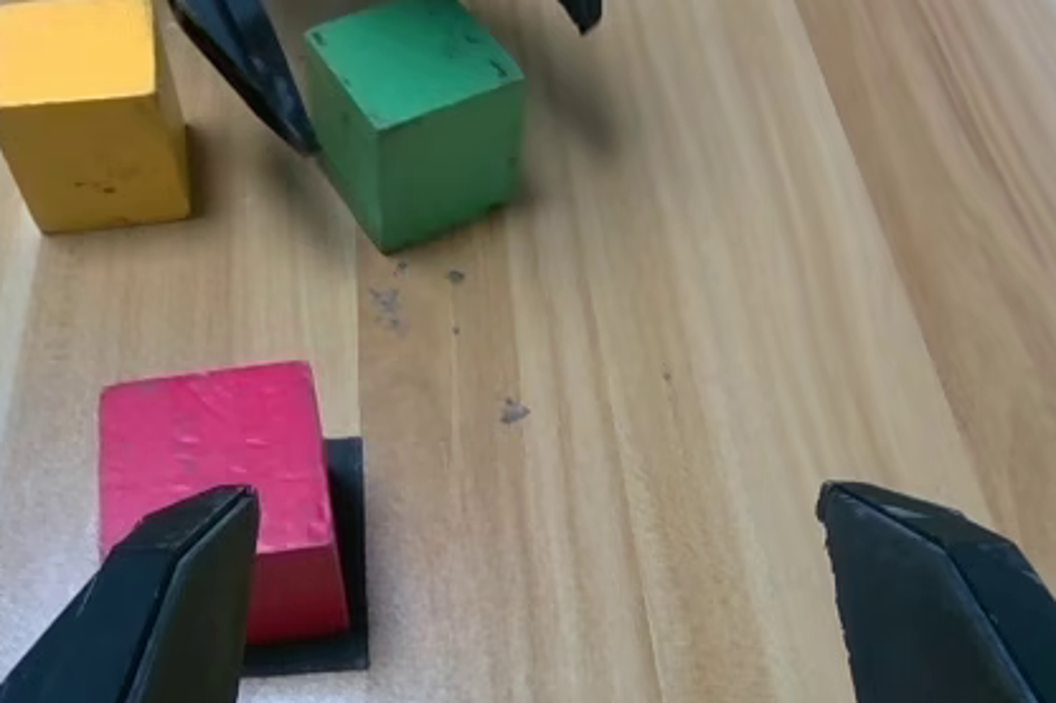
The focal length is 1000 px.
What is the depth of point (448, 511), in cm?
21.6
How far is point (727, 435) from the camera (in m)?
0.228
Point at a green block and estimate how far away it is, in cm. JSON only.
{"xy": [417, 90], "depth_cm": 22.6}
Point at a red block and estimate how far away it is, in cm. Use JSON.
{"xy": [181, 437], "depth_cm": 17.7}
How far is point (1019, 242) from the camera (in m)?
0.263
